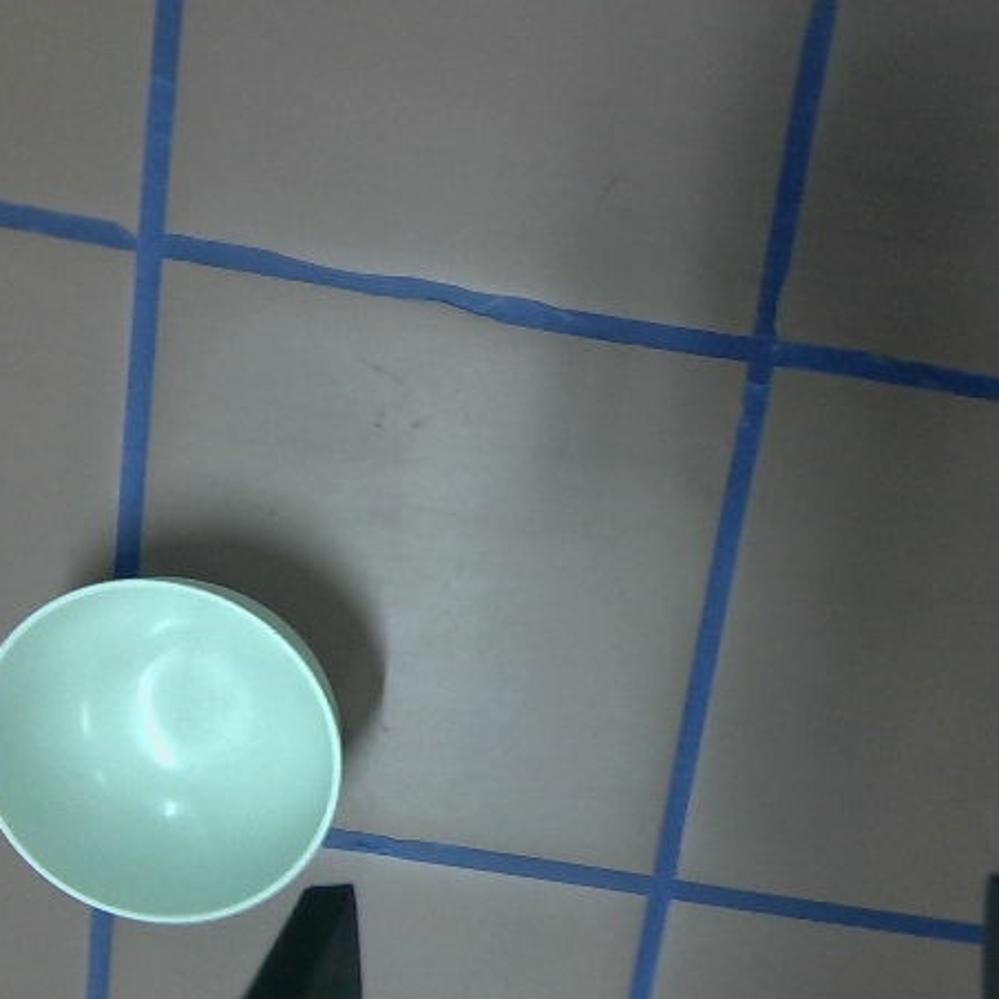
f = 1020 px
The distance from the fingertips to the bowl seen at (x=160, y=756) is 13.1 inches.
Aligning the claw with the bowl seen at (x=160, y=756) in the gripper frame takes 7.6 inches to the left and 2.6 inches down.
